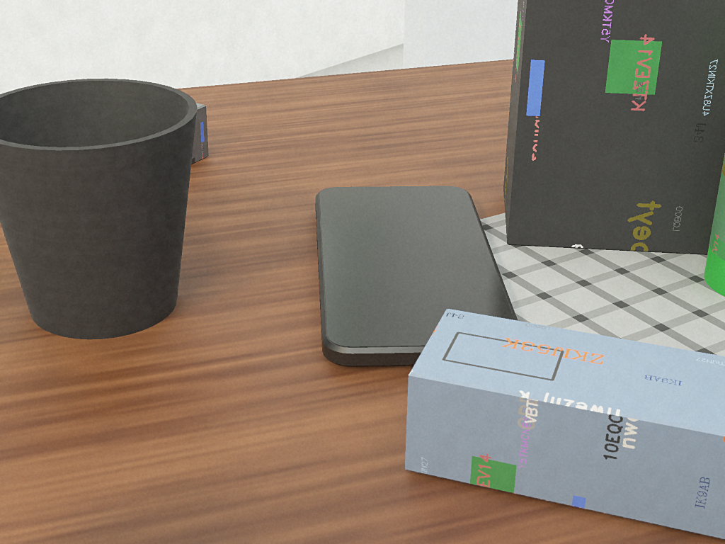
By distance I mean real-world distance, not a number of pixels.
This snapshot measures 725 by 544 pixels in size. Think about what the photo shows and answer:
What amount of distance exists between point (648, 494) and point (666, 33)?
0.21m

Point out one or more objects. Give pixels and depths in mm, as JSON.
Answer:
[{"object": "phone", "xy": [399, 270], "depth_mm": 446}]

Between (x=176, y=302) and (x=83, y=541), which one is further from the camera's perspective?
(x=176, y=302)

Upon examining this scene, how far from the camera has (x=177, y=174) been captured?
0.40 meters

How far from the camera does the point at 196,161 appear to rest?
57.5 centimetres

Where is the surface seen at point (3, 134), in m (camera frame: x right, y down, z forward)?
(-0.136, -0.052, 0.415)

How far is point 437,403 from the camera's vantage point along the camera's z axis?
32.5cm

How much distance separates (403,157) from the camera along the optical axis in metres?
0.59

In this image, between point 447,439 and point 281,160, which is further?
point 281,160

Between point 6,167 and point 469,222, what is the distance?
20.5cm

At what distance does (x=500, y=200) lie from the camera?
1.757 ft

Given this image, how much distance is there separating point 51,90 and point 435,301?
172mm

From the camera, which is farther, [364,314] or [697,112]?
[697,112]

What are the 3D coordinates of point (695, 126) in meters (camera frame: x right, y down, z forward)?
(0.139, -0.061, 0.455)

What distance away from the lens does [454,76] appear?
72.3 cm

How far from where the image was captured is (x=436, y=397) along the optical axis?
12.76 inches

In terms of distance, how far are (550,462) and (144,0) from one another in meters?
3.19

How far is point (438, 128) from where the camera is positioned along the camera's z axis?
629mm
